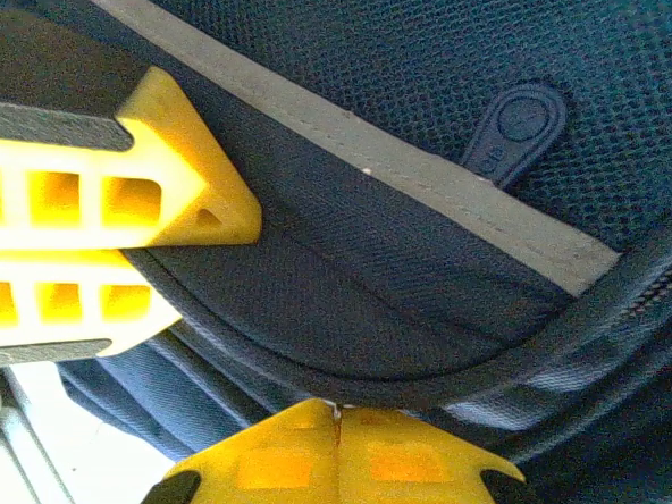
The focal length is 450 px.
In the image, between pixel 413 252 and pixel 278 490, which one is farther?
pixel 413 252

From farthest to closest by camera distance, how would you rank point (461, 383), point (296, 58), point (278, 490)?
point (296, 58) > point (461, 383) > point (278, 490)

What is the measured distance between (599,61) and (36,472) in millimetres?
382

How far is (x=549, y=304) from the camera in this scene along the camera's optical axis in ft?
0.27

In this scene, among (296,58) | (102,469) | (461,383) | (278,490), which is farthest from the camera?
(102,469)

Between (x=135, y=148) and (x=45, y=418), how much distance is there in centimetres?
30.6

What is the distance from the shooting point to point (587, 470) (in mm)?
96

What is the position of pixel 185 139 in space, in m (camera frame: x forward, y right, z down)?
(0.084, -0.028, -0.021)

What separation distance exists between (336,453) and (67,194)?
65 millimetres

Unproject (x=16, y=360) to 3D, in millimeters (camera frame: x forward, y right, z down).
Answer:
(89, -66, 22)

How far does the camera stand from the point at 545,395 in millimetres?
91

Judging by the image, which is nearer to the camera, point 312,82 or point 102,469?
point 312,82

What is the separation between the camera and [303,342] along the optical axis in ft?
0.29

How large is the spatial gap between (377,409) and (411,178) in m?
0.04

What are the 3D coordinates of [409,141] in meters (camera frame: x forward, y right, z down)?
(0.093, 0.015, -0.023)

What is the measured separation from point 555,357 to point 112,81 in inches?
3.61

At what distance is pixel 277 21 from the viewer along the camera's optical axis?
0.10 m

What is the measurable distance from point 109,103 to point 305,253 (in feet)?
0.16

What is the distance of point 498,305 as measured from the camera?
0.09 meters

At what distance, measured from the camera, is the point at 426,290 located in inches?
3.56

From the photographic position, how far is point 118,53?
9.2 centimetres

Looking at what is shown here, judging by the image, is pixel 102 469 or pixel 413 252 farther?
pixel 102 469

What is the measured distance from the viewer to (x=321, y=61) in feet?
0.33
